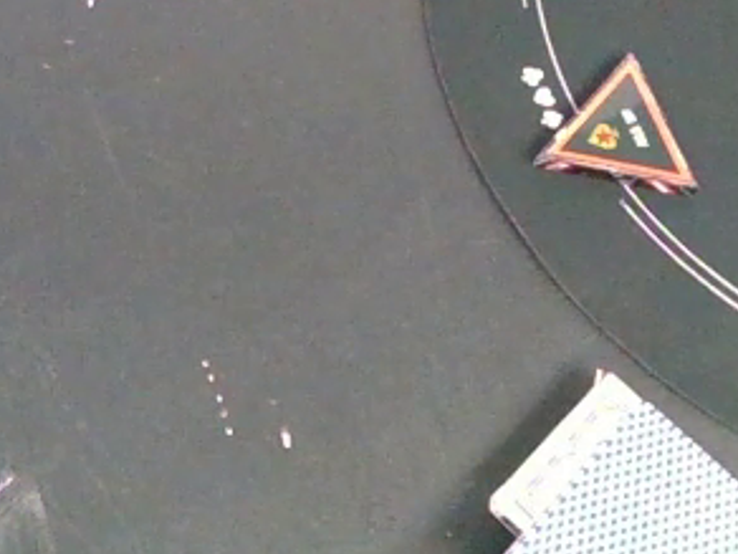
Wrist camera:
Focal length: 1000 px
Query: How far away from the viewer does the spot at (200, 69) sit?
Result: Estimated at 42.0 cm.
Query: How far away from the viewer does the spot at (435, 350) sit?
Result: Estimated at 38.4 cm.
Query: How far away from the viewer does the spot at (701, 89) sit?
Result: Estimated at 42.3 cm.
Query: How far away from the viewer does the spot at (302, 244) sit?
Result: Estimated at 39.7 cm.
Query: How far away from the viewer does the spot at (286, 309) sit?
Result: Estimated at 38.8 cm.
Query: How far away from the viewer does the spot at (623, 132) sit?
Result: Estimated at 40.3 cm.
